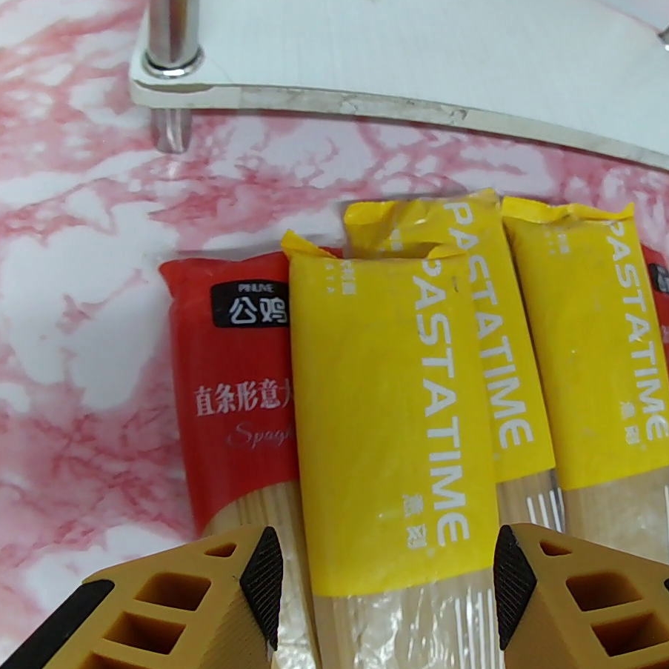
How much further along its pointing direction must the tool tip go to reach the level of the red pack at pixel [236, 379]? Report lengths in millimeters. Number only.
98
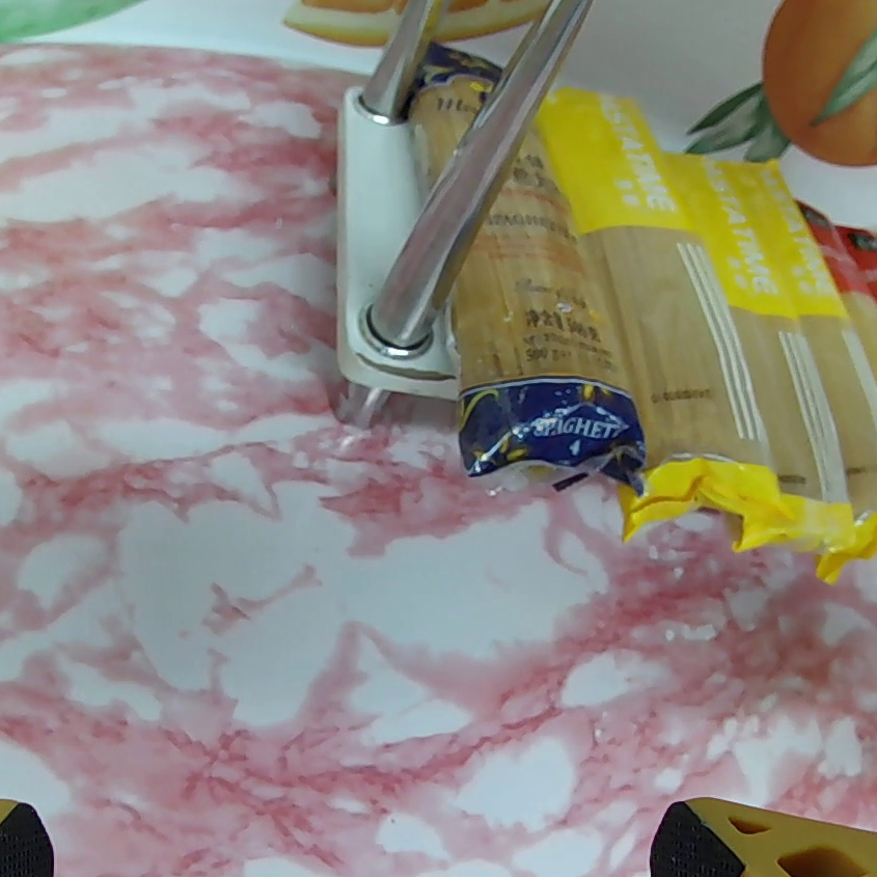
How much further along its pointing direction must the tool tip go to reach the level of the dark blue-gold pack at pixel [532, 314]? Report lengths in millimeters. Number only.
185
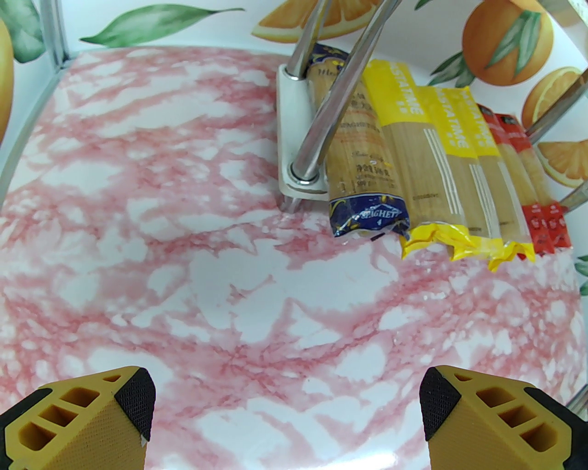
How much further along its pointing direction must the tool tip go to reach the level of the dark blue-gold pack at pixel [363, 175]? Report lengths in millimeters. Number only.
186
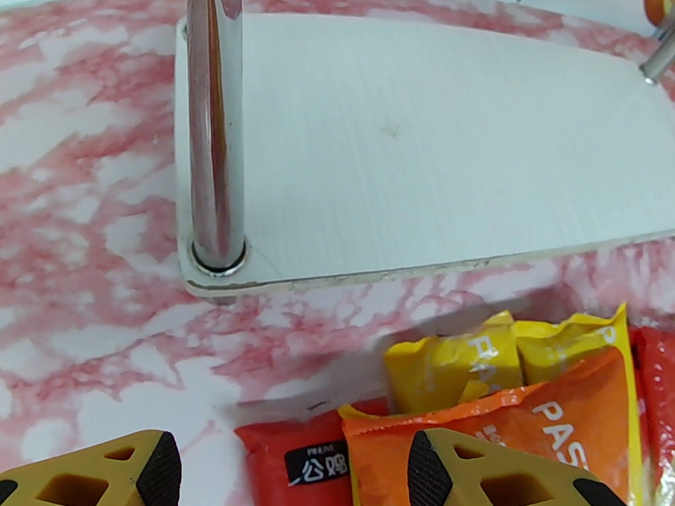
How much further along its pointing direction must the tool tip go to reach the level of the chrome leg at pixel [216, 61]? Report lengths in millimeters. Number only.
49
